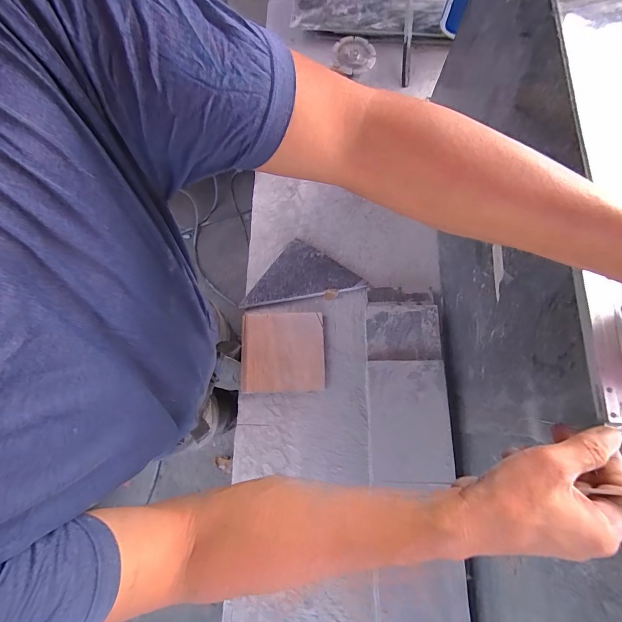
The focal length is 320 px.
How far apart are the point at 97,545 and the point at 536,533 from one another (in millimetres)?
299

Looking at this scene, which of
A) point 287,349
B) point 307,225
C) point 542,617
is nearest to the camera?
point 542,617

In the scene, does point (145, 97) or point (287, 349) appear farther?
point (287, 349)

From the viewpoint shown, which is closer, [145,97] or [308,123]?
[145,97]

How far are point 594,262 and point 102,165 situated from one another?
0.334 metres

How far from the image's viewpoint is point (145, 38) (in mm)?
163

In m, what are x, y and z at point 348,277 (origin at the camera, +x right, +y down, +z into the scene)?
(0.086, -0.077, 0.741)

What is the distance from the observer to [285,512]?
28.0cm

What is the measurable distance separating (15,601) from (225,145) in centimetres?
28.0

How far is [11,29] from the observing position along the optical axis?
0.455 feet

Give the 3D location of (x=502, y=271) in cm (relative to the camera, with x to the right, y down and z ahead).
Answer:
(29.2, -6.1, 49.4)

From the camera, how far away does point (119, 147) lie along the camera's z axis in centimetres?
19.9

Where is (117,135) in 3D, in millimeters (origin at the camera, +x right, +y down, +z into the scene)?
(-115, -104, 192)

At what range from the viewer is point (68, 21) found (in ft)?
0.484

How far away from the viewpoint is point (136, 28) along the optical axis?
16.0 centimetres

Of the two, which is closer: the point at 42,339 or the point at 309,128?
the point at 42,339

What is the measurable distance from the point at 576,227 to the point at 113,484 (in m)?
0.388

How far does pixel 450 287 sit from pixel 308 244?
1.103ft

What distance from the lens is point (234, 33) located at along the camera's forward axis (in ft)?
0.599

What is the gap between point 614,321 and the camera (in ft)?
0.970

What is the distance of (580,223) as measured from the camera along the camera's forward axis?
217 mm

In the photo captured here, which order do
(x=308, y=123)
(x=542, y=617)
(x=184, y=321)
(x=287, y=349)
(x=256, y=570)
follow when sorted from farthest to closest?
(x=287, y=349), (x=542, y=617), (x=184, y=321), (x=256, y=570), (x=308, y=123)
